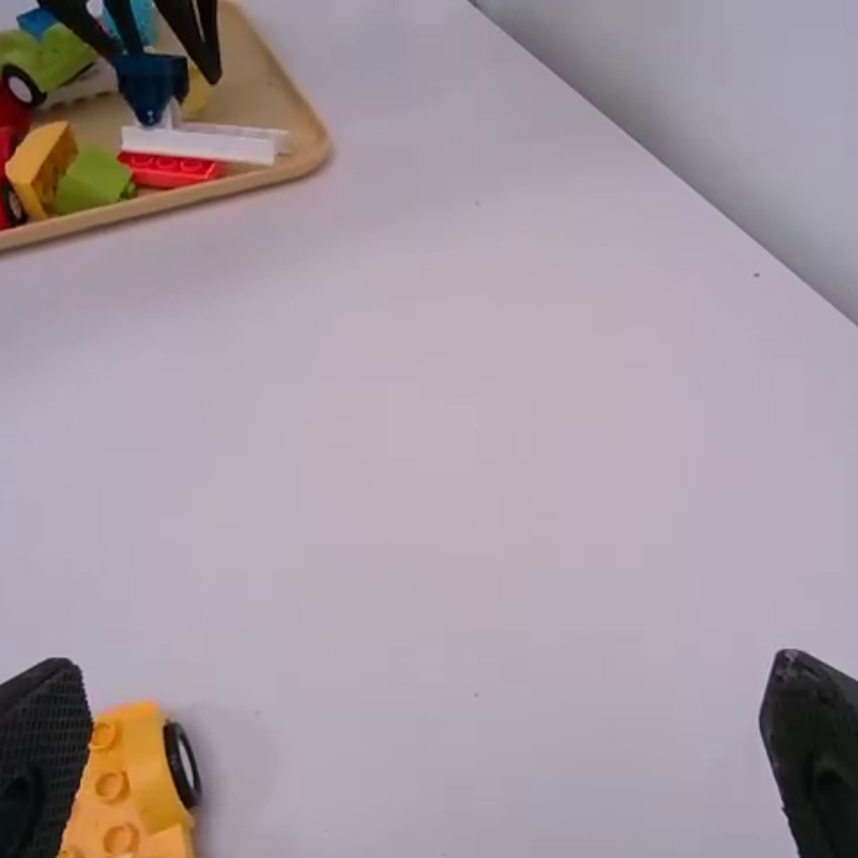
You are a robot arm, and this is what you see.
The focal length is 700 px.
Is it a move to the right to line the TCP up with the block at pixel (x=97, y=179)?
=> no
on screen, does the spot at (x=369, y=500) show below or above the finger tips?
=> above
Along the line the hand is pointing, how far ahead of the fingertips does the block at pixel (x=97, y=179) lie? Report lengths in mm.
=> 357 mm
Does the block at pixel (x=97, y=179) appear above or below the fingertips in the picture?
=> above
